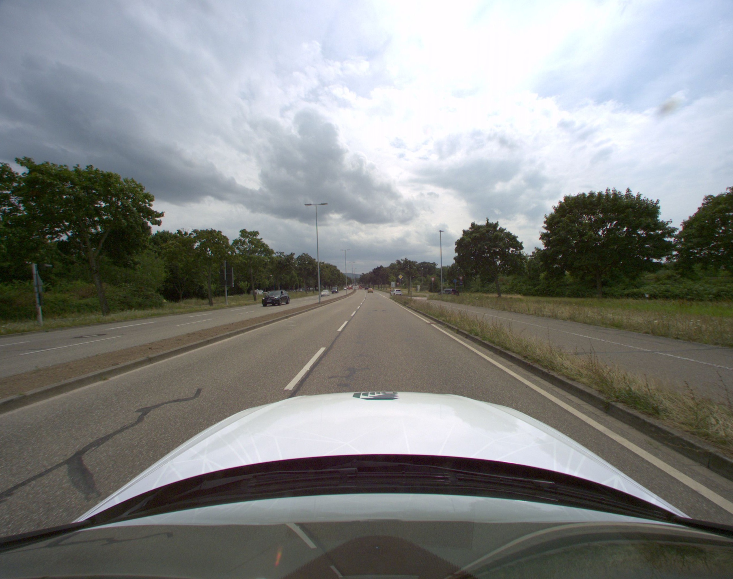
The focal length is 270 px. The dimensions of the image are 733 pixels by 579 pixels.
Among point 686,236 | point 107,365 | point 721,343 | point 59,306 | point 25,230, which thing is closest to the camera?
point 107,365

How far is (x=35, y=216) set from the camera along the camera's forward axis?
645 inches

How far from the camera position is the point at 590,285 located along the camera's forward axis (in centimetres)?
5842

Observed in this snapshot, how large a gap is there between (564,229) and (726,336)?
28.6 m

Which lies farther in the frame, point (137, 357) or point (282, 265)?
point (282, 265)

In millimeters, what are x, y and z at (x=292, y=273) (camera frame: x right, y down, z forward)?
(-18708, -3458, 65099)

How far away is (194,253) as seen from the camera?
1100 inches

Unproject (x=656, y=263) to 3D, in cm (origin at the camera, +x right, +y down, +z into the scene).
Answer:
(2996, -257, 2888)

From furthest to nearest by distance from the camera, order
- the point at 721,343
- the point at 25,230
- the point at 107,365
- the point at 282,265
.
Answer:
the point at 282,265
the point at 25,230
the point at 721,343
the point at 107,365

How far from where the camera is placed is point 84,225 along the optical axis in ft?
59.6

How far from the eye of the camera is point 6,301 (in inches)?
747

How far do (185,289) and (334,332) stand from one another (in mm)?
57213

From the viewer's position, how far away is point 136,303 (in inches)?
1104

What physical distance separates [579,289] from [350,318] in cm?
6295

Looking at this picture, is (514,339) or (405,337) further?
(405,337)

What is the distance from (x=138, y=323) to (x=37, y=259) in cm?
623

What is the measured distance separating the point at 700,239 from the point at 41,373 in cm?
4032

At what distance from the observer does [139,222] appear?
18965 mm

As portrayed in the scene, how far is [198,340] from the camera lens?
7595 millimetres

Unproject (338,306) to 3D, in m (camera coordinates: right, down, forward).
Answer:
(-3.02, 1.67, 25.06)

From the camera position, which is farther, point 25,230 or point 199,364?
point 25,230

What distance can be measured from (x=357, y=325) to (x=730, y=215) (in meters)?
40.2

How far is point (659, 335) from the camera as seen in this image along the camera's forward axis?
6.72 metres
